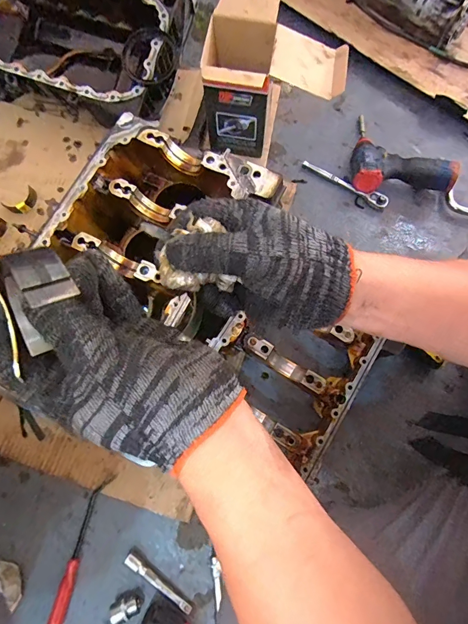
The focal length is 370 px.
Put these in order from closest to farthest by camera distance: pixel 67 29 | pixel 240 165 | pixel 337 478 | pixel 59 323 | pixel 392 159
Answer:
pixel 59 323 → pixel 240 165 → pixel 337 478 → pixel 392 159 → pixel 67 29

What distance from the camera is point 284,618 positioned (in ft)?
0.62

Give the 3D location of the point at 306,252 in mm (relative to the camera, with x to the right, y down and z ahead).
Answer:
(47, -39, 235)

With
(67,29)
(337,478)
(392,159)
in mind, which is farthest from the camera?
(67,29)

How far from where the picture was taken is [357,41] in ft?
2.78

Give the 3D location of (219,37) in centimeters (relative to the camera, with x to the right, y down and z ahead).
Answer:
(-2.6, -49.6, 66.0)

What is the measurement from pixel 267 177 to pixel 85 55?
2.156 ft

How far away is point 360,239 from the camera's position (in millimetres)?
751

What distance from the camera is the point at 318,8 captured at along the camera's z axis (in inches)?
34.14

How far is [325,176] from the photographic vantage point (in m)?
0.78

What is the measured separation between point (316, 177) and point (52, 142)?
0.56m

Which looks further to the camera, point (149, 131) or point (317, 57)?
point (317, 57)

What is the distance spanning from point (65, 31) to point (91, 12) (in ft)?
0.27

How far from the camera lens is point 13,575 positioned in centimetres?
58.3

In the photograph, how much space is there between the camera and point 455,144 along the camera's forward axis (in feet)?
2.60

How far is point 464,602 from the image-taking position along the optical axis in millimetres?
293

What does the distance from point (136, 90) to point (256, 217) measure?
2.035 feet

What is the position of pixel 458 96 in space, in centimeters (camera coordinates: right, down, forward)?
(51.6, -49.4, 82.0)

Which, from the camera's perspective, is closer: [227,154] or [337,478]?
[227,154]

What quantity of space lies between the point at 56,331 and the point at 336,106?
89.0cm

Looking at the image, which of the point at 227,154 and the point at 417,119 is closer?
the point at 227,154

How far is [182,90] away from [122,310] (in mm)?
816

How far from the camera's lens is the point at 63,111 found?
77.1 centimetres
